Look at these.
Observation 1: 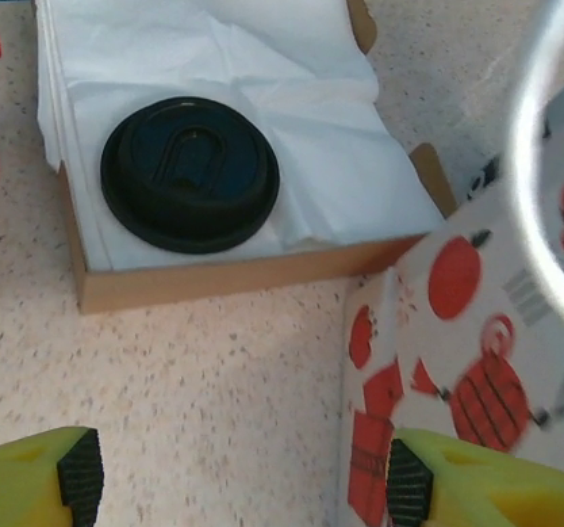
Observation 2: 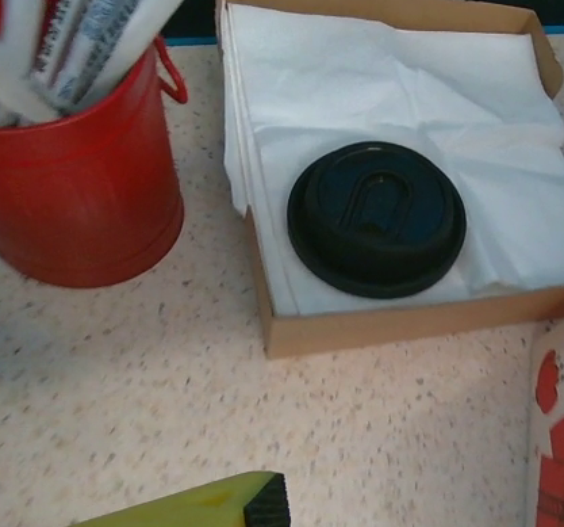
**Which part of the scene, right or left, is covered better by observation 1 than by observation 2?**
right

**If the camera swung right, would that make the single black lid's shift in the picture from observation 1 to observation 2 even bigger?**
no

